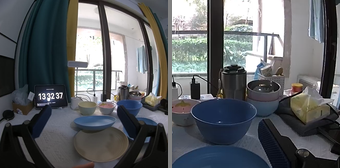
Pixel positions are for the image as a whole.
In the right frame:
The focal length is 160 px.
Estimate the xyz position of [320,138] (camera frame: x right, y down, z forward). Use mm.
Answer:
(198, 154, 423)

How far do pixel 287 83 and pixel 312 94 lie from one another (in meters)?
2.136

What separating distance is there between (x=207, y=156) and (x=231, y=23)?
2.143 m

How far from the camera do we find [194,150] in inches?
11.90

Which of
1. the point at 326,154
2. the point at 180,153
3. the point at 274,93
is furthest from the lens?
the point at 274,93

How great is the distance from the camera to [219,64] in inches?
29.69

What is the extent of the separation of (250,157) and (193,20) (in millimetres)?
1589

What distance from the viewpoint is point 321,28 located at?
1.689 m

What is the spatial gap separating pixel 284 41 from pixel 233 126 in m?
2.265

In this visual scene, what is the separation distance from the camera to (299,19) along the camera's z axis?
2.387 metres

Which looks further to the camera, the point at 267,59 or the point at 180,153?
the point at 267,59

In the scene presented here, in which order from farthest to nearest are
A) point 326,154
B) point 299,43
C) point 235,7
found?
point 299,43 → point 235,7 → point 326,154

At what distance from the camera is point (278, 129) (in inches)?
18.82

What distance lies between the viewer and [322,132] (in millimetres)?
428

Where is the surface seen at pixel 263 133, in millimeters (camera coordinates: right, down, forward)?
(7, 37, 118)

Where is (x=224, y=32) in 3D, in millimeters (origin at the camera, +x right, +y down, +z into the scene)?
(-428, -746, 2180)

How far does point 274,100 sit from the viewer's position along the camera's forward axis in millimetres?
528

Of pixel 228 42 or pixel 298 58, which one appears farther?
pixel 298 58

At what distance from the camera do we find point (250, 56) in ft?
7.921

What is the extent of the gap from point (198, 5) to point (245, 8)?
2.923 feet

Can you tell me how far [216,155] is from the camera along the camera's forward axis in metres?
0.318

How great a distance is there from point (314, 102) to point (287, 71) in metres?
2.137

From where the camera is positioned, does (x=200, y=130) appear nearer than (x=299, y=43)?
Yes
